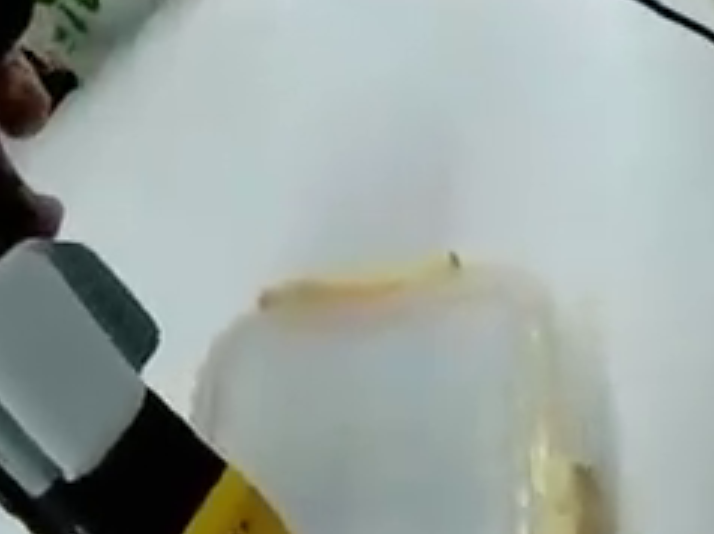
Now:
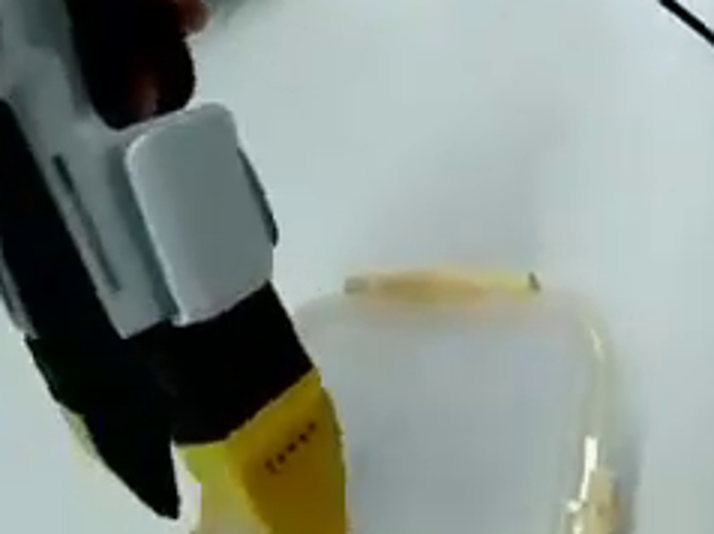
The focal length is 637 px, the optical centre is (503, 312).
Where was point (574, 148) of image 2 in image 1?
[485, 108]
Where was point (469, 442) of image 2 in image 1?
[419, 444]
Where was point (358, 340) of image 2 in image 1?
[281, 358]
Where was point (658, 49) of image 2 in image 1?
out of view
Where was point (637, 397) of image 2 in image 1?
[589, 363]
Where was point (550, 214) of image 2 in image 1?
[469, 182]
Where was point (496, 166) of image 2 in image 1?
[407, 143]
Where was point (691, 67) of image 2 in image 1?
[598, 0]
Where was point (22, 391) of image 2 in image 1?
out of view
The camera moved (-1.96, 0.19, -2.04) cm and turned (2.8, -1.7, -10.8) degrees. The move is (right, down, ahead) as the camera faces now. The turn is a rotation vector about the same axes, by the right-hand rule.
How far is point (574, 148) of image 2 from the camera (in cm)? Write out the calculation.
Same point in image 1: (485, 108)
Lens distortion: too large to triangulate
Estimated depth ≈ 32.4 cm
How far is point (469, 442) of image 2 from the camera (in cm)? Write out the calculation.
Same point in image 1: (419, 444)
Lens distortion: small
Corrected for the turn = (419, 444) rotated by (-2.8, 1.7, 10.8) degrees = (411, 460)
Parallax in x = 411 - 469 = -58 px
Pixels from centre = 411 - 503 = -92 px
Depth = (focal length × move right - pixels from centre × move ahead) / parallax = (637 × (-1.96) - (-92) × (-2.04)) / (-58) = (-1248.52 - 187.68) / (-58) = -1436.2 / (-58) = 24.8 cm
